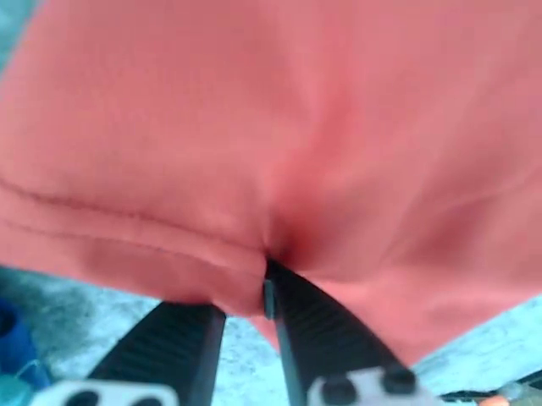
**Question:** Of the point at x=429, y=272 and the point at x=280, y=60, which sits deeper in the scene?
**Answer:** the point at x=429, y=272

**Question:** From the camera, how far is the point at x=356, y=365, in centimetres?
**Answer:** 8.2 cm

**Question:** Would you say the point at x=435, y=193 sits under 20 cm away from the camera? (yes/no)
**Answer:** yes

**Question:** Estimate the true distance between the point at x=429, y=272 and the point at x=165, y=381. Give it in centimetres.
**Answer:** 9.7 cm

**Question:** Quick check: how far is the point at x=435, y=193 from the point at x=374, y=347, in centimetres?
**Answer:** 5.2 cm

